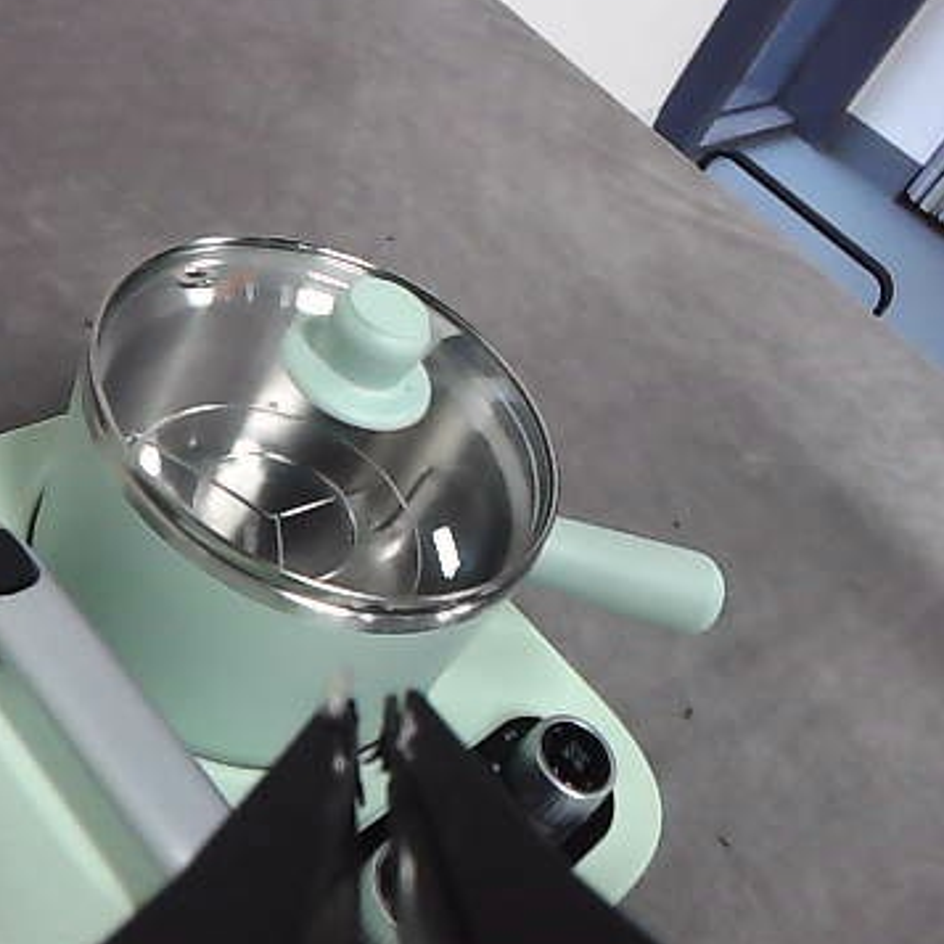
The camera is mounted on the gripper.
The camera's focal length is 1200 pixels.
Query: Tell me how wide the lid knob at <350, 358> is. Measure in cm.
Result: ~4.3 centimetres.
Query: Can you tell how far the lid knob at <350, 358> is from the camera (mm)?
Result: ~352 millimetres.
